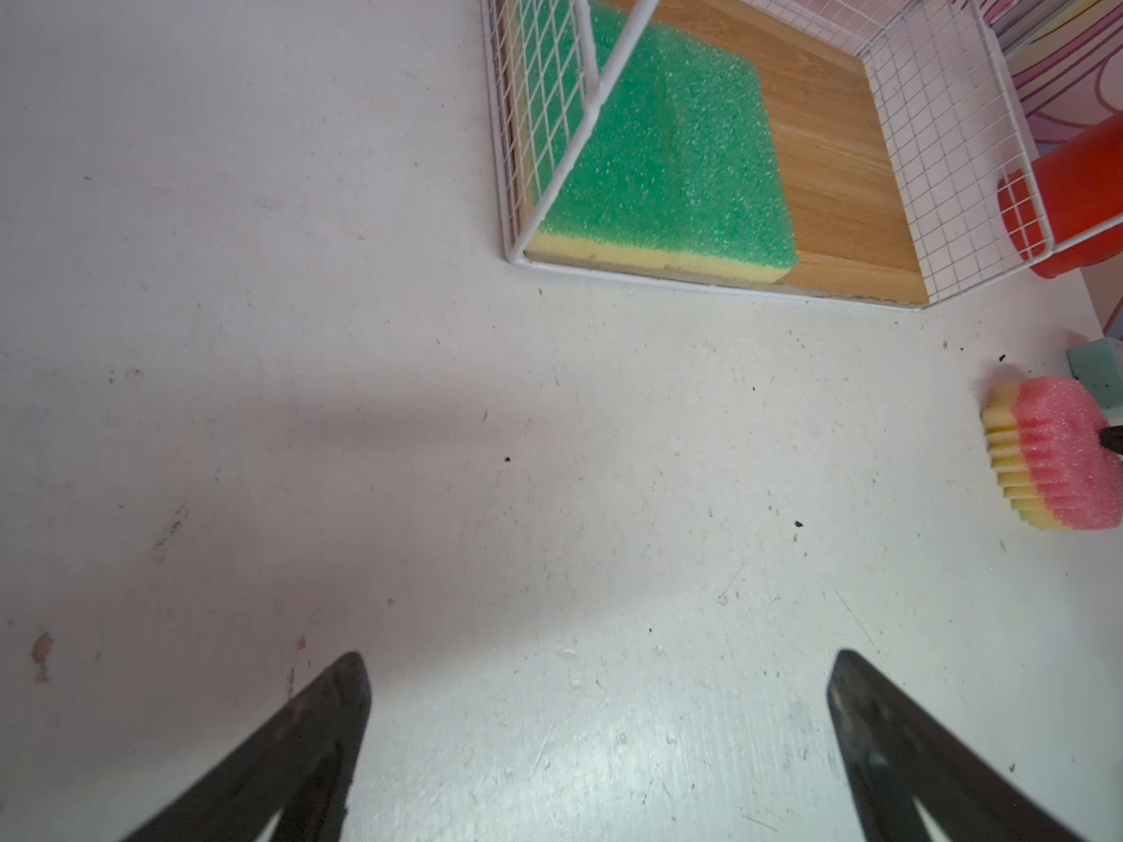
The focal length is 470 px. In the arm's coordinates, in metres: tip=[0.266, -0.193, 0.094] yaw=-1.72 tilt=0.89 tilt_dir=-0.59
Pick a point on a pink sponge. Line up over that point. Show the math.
Pink sponge: pixel (1064, 483)
Going straight down, the gripper lands at: (488, 636)
Gap right in the image ≈ 0.381 m
Gap up in the image ≈ 0.073 m
Image right, in the arm's axes = (cos(yaw), sin(yaw)) = (cos(-1.72), sin(-1.72)) = (-0.149, -0.989)
Image up, in the arm's axes = (-sin(yaw), cos(yaw)) = (0.989, -0.149)
Move = gap right * image right + gap up * image up = 0.381 * (-0.149, -0.989) + 0.073 * (0.989, -0.149) = (0.015, -0.388) m
New position = tip + move = (0.266, -0.193) + (0.015, -0.388) = (0.281, -0.581) m
Distance to move = sqrt(0.015^2 + (-0.388)^2) = 0.388 m
Lined up before moving (within 0.02 m)? 0.388 >= 0.02, so no
